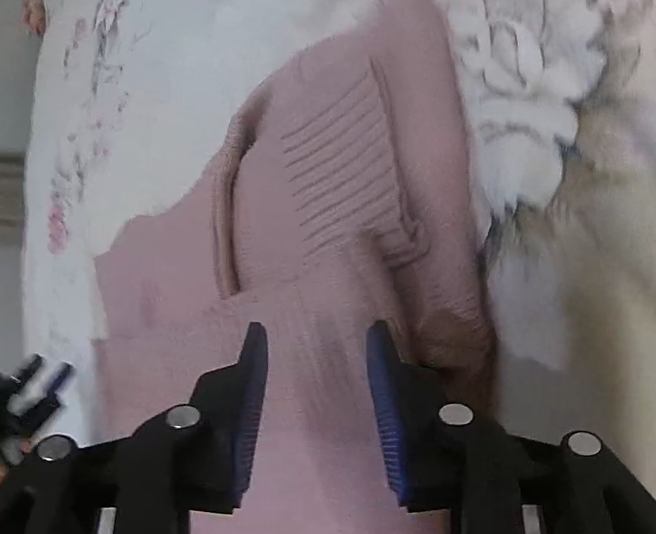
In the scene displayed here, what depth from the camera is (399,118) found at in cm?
16.1

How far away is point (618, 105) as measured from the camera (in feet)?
0.330

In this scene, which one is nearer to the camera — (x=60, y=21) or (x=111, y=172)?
(x=111, y=172)

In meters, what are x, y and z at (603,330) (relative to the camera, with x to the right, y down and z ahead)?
(0.078, 0.020, 0.106)

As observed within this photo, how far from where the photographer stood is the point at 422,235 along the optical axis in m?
0.152

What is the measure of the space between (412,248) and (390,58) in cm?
7.9

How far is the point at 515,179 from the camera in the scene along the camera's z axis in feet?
0.415

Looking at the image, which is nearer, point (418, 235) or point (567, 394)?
point (567, 394)

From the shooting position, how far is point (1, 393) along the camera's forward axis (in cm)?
37.3

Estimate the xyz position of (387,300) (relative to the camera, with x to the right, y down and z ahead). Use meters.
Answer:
(0.021, 0.012, 0.156)

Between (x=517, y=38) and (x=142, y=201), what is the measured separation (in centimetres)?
36.6

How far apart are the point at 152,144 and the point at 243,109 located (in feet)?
0.628

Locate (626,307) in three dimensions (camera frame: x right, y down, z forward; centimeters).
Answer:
(8.3, 1.3, 10.1)

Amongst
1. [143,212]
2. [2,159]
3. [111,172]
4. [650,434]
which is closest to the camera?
[650,434]

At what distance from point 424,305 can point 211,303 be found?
0.536 ft

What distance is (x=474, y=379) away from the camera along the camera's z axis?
0.445 ft

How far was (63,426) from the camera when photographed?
0.649 m

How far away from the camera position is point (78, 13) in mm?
750

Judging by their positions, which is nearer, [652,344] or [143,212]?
[652,344]

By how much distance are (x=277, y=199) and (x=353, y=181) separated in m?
0.053

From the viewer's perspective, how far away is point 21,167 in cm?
137.0

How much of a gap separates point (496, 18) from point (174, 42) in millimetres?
349

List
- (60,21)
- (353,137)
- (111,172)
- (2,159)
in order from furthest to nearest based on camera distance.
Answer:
(2,159) > (60,21) > (111,172) > (353,137)
